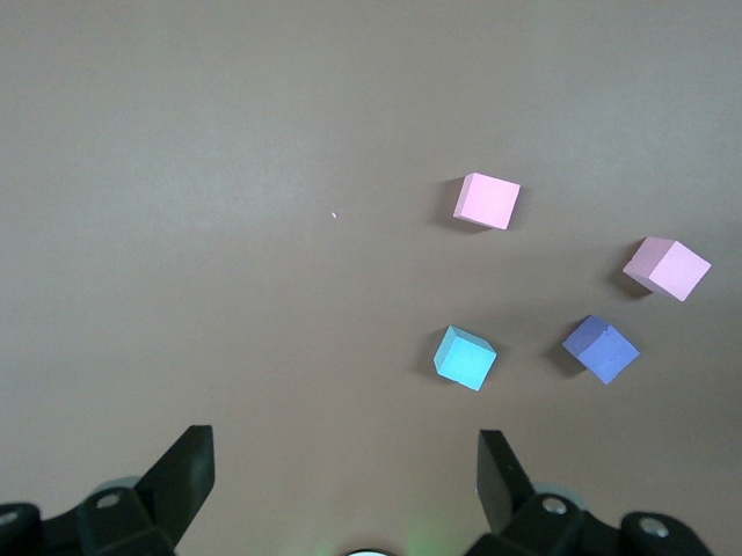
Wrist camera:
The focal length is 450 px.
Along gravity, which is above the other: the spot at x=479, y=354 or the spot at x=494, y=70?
It's the spot at x=479, y=354.
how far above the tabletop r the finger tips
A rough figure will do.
The tips are 50 centimeters up.
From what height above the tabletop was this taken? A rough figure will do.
The camera is at 65 centimeters.
